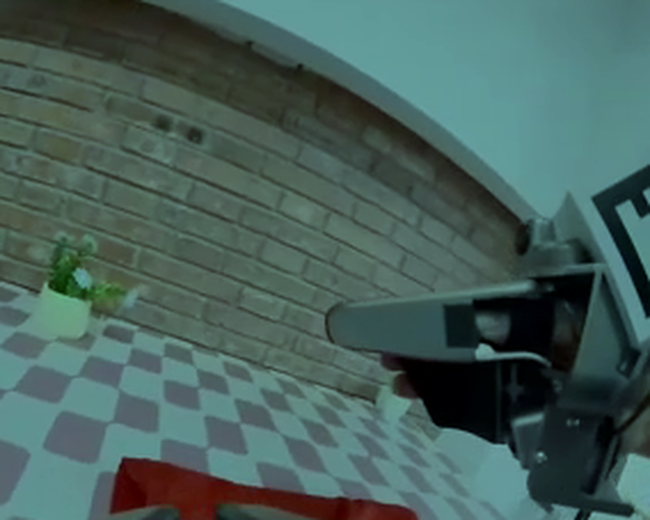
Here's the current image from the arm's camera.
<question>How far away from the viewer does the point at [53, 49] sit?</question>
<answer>roughly 21.7 inches</answer>
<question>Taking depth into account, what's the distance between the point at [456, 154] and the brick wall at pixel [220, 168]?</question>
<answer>roughly 21.8 inches</answer>
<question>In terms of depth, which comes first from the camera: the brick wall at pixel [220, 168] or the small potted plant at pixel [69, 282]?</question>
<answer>the small potted plant</answer>
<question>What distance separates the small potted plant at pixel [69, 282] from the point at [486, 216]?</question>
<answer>roughly 42.3 inches</answer>
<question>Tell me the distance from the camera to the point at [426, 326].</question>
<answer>roughly 6.5 inches</answer>
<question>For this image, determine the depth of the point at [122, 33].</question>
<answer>roughly 24.1 inches</answer>
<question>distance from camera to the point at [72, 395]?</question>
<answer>roughly 13.4 inches</answer>
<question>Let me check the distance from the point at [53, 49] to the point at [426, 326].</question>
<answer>roughly 33.5 inches</answer>
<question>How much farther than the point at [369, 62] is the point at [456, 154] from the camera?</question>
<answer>roughly 7.2 inches</answer>
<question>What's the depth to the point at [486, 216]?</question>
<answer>roughly 41.8 inches</answer>
